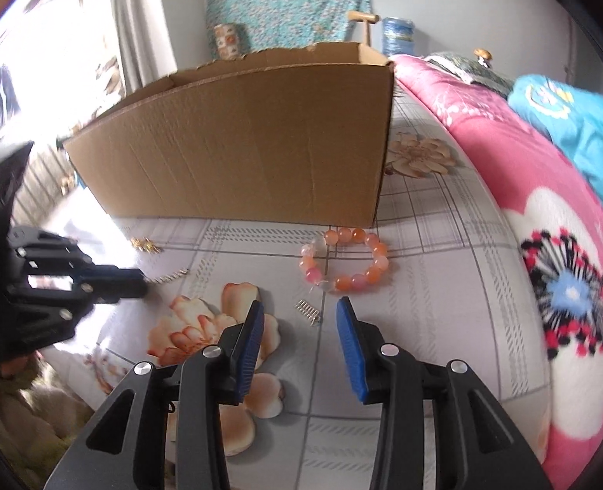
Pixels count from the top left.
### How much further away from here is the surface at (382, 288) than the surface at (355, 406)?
1.5 inches

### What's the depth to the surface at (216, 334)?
5.2 inches

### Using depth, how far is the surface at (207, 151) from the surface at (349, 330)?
5.1 inches

